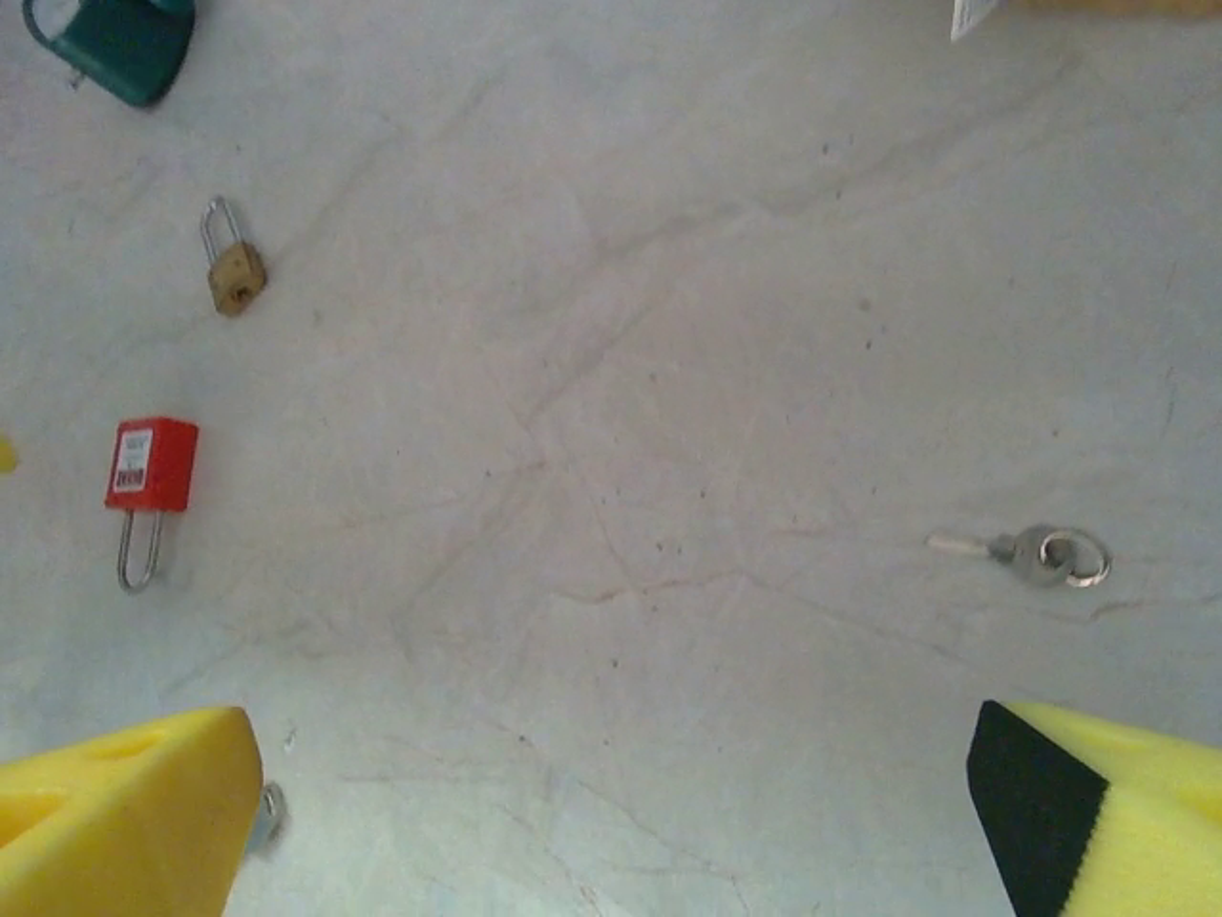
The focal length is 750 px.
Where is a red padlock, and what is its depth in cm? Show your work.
Pixel: (155, 447)
Edges: (105, 497), (183, 511)
Size in the image = sqrt((183 - 105)^2 + (511 - 497)^2) = 79 px
Actual size: about 4.1 cm
Depth = focal length * actual size / size in the image = 750 * 4.1 / 79 = 38.9 cm
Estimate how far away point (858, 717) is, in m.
0.203
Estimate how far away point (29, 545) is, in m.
0.444
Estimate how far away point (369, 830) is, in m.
0.278
